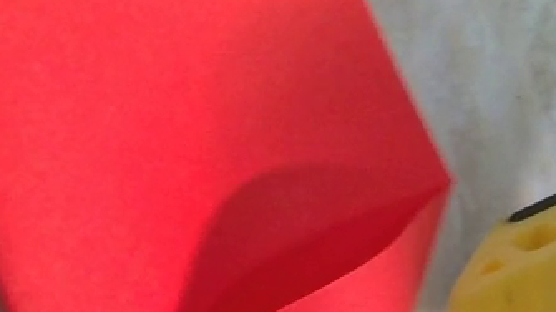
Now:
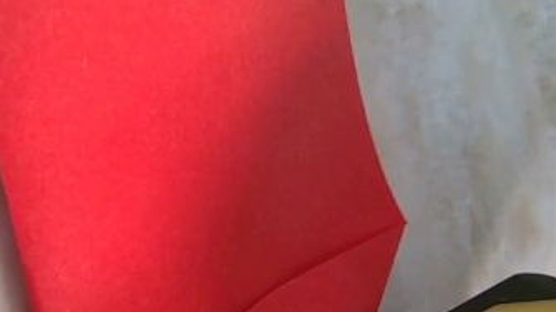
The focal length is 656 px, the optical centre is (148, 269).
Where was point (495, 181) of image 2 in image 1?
[489, 167]
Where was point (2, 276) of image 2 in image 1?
out of view
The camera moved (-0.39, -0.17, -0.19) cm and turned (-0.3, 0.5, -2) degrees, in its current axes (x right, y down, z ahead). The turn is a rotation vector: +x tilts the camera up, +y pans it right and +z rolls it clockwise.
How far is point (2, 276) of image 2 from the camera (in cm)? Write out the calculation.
Same point in image 1: out of view, so can't triangulate
Estimated depth ~ 8.7 cm
